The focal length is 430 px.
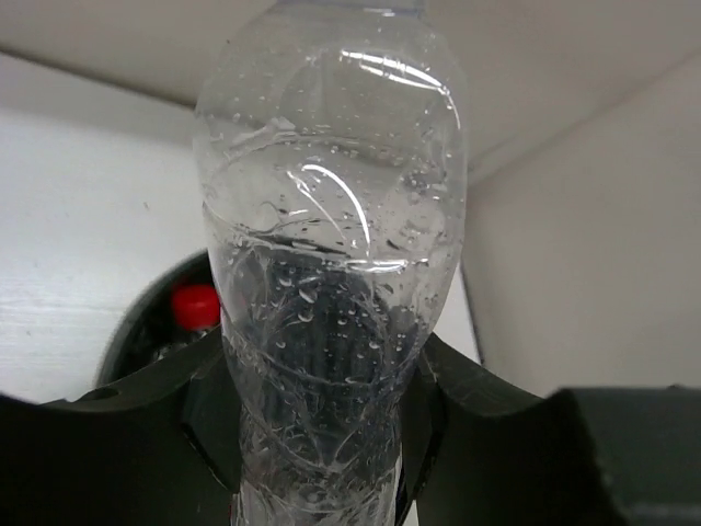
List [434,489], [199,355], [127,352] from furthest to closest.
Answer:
[127,352] → [199,355] → [434,489]

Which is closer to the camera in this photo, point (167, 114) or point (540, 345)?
point (167, 114)

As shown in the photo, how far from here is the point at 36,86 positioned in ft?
1.671

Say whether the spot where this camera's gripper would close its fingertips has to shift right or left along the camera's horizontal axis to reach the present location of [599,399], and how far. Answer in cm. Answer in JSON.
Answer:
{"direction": "right", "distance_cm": 2.5}

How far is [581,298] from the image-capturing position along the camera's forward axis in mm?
734

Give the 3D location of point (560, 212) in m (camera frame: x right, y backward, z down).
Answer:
(0.394, -0.772, -0.099)

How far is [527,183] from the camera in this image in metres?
0.830

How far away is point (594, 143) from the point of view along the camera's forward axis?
0.728m

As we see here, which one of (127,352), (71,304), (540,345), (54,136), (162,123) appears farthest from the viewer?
(540,345)

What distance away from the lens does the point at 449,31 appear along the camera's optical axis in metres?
0.543

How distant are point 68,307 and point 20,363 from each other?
0.226 feet

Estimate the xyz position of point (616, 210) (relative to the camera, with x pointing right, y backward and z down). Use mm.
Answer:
(447, -694, -92)

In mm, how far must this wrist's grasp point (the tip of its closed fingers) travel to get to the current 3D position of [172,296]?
171

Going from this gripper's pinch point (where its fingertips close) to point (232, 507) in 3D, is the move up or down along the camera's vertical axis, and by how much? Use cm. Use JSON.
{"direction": "down", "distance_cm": 4.3}

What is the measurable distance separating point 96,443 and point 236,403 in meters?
0.058

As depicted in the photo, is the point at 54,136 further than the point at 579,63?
No

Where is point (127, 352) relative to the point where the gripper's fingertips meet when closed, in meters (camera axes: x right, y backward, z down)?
(-0.117, -0.093, 0.032)

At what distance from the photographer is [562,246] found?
76.5cm

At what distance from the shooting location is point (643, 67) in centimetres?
63.8

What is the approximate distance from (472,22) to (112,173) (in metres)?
0.488

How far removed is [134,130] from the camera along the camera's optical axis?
22.17 inches

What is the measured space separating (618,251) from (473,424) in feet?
2.526

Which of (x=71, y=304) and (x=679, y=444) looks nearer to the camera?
(x=679, y=444)

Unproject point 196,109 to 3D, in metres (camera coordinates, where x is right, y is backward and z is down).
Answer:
(-0.209, -0.616, -0.227)

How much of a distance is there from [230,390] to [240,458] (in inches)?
0.87

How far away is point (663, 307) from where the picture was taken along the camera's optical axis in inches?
24.94
